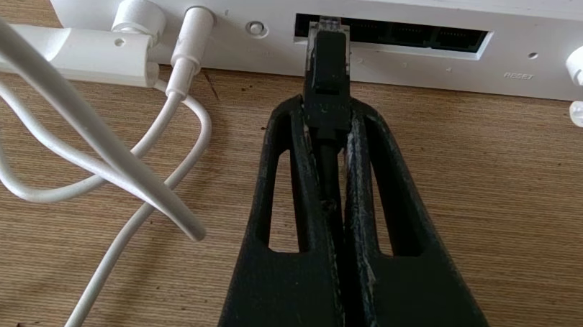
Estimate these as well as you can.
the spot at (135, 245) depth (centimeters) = 11.6
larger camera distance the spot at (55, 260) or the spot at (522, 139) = spot at (522, 139)
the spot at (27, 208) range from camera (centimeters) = 11.9
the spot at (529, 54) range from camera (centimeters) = 13.1
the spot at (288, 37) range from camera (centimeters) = 13.0
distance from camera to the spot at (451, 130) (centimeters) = 13.7
